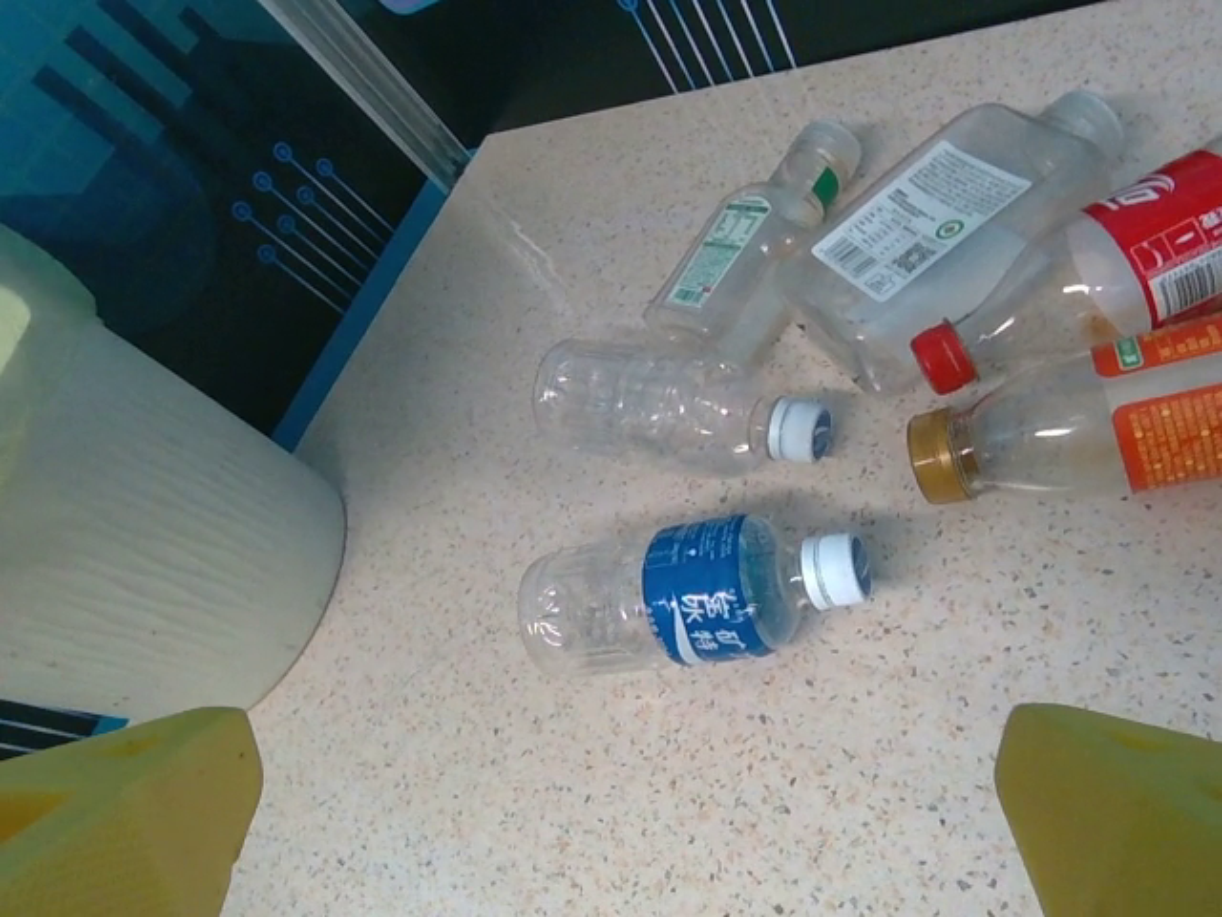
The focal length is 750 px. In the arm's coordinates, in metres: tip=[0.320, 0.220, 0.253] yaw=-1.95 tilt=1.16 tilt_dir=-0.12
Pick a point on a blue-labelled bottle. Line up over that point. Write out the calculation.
Blue-labelled bottle: at (697, 593)
Going straight down, the gripper lands at: (978, 907)
Gap right in the picture ~ -0.070 m
Gap up in the picture ~ 0.114 m
Picture right, in the arm's axes = (cos(yaw), sin(yaw)) = (cos(-1.95), sin(-1.95)) = (-0.370, -0.929)
Picture up, in the arm's axes = (-sin(yaw), cos(yaw)) = (0.929, -0.370)
Move = gap right * picture right + gap up * picture up = -0.070 * (-0.370, -0.929) + 0.114 * (0.929, -0.370) = (0.132, 0.023) m
Target = tip + move = (0.320, 0.220) + (0.132, 0.023) = (0.452, 0.243) m
Length of the move = sqrt(0.132**2 + 0.023**2) = 0.134 m
Lined up to begin with (within 0.02 m)? 0.134 >= 0.02, so no
